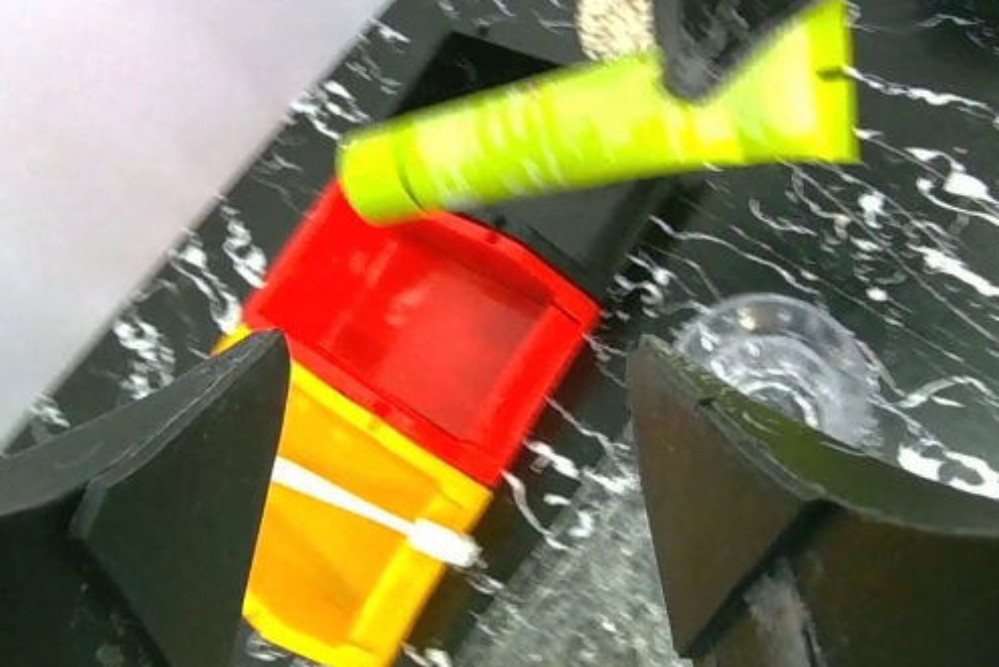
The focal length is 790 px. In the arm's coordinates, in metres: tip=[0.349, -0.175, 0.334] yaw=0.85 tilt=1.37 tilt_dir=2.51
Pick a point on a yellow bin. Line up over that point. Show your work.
Yellow bin: at (337, 591)
Going straight down, the gripper lands at: (691, 551)
Offset right in the image ≈ -0.210 m
Offset up in the image ≈ -0.017 m
Image right, in the arm's axes = (cos(yaw), sin(yaw)) = (cos(0.85), sin(0.85)) = (0.660, 0.751)
Image up, in the arm's axes = (-sin(yaw), cos(yaw)) = (-0.751, 0.660)
Move = offset right × image right + offset up × image up = -0.210 × (0.660, 0.751) + (-0.017) × (-0.751, 0.660) = (-0.126, -0.169) m
Goal = tip + move = (0.349, -0.175) + (-0.126, -0.169) = (0.223, -0.344) m
Distance to move = √((-0.126)² + (-0.169)²) = 0.211 m
Already lined up (within 0.02 m)? 0.211 ≥ 0.02, so no
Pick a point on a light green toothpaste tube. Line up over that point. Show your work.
Light green toothpaste tube: at (579, 127)
Going straight down, the gripper lands at: (691, 551)
Offset right in the image ≈ 0.016 m, ignoring height (the point only appears left of the landing spot because of the viewpoint)
Offset up in the image ≈ 0.082 m
Image right, in the arm's axes = (cos(yaw), sin(yaw)) = (cos(0.85), sin(0.85)) = (0.660, 0.751)
Image up, in the arm's axes = (-sin(yaw), cos(yaw)) = (-0.751, 0.660)
Move = offset right × image right + offset up × image up = 0.016 × (0.660, 0.751) + 0.082 × (-0.751, 0.660) = (-0.051, 0.066) m
Goal = tip + move = (0.349, -0.175) + (-0.051, 0.066) = (0.298, -0.109) m
Distance to move = √((-0.051)² + 0.066²) = 0.083 m
Already lined up (within 0.02 m)? 0.083 ≥ 0.02, so no
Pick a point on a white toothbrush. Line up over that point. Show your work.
White toothbrush: at (436, 541)
Going straight down, the gripper lands at: (691, 551)
Offset right in the image ≈ -0.122 m
Offset up in the image ≈ 0.003 m
Image right, in the arm's axes = (cos(yaw), sin(yaw)) = (cos(0.85), sin(0.85)) = (0.660, 0.751)
Image up, in the arm's axes = (-sin(yaw), cos(yaw)) = (-0.751, 0.660)
Move = offset right × image right + offset up × image up = -0.122 × (0.660, 0.751) + 0.003 × (-0.751, 0.660) = (-0.083, -0.090) m
Goal = tip + move = (0.349, -0.175) + (-0.083, -0.090) = (0.266, -0.265) m
Distance to move = √((-0.083)² + (-0.090)²) = 0.122 m
Already lined up (within 0.02 m)? 0.122 ≥ 0.02, so no
